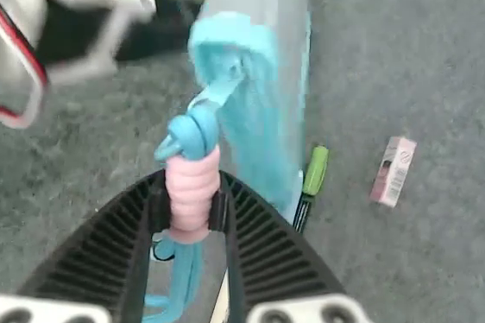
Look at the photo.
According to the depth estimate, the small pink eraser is 34.0 cm from the camera.
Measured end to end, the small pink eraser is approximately 6.4 cm.
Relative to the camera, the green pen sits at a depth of 32.5 cm.
